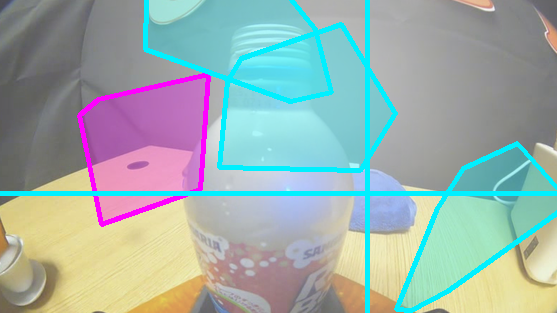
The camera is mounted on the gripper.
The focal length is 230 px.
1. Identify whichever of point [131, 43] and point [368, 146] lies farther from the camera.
point [131, 43]
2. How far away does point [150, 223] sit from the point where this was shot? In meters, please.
0.243
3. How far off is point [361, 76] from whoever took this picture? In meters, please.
0.296
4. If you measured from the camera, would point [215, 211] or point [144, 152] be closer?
point [215, 211]
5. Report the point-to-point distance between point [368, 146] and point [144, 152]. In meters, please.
0.524
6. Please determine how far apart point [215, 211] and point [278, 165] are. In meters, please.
0.025
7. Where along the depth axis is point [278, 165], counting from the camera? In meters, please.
0.067
